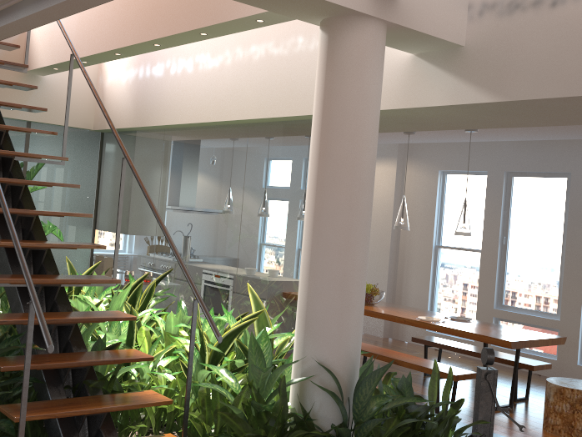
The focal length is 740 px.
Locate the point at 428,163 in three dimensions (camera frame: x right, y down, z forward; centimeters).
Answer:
(184, -75, 1006)

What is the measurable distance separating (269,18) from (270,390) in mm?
2049

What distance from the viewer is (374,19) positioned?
3522 mm

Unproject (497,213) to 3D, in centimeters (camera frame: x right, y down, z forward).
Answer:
(252, -6, 923)

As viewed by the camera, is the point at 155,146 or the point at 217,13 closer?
the point at 217,13

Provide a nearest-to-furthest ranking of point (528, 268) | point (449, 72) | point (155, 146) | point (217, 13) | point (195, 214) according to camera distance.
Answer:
point (449, 72), point (217, 13), point (195, 214), point (155, 146), point (528, 268)

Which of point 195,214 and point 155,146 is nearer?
point 195,214

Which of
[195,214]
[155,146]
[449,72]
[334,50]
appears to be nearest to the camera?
[334,50]

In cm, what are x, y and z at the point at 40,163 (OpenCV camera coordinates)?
(-195, -42, 563)

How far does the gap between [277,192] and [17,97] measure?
2936 mm

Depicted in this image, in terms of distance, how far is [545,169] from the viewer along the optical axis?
879cm

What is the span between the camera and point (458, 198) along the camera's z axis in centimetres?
981

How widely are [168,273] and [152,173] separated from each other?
95cm

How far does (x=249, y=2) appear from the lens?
340 centimetres

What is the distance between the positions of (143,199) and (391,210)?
457 centimetres

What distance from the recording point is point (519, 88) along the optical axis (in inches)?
146

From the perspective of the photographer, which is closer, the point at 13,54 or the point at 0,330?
the point at 0,330

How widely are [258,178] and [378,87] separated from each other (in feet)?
6.56

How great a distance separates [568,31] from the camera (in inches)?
139

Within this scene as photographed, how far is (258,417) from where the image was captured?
3.45 meters

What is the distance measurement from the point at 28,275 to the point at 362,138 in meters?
1.63

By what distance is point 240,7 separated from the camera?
4192 mm

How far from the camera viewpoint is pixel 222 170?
18.9ft
